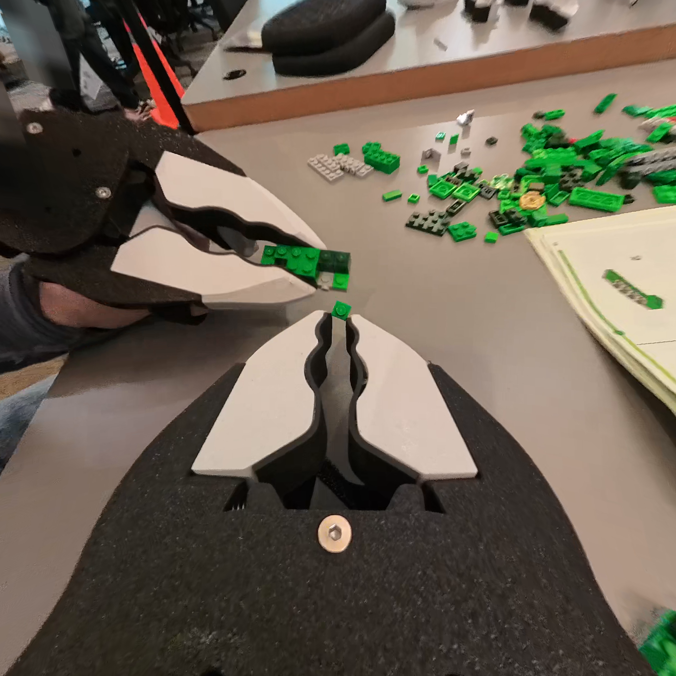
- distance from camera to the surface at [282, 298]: 5.7 inches.
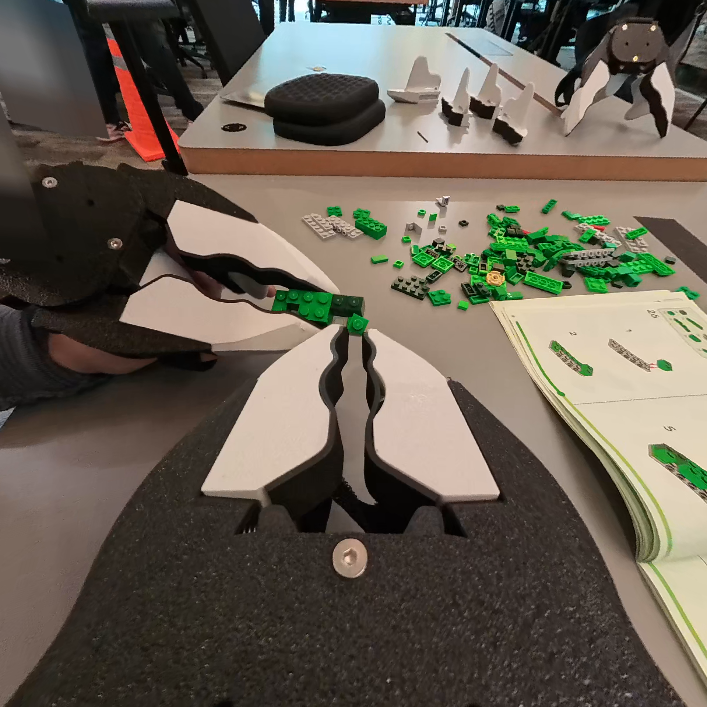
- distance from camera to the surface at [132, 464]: 6.9 inches.
